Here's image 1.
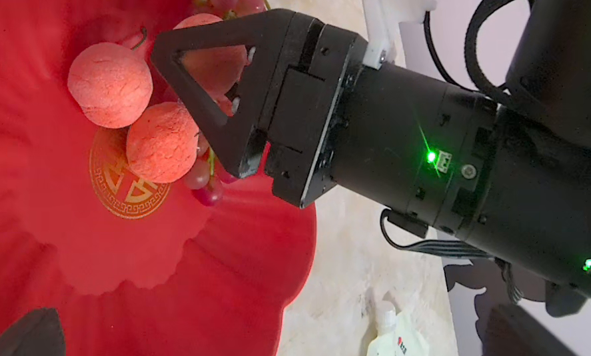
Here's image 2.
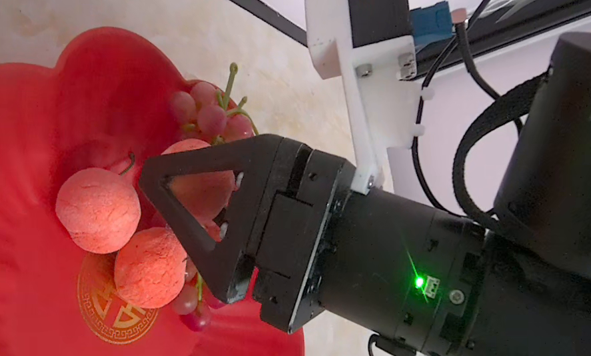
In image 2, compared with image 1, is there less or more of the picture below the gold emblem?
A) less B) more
A
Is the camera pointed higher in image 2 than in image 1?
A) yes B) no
A
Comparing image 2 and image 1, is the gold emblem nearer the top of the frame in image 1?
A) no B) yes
B
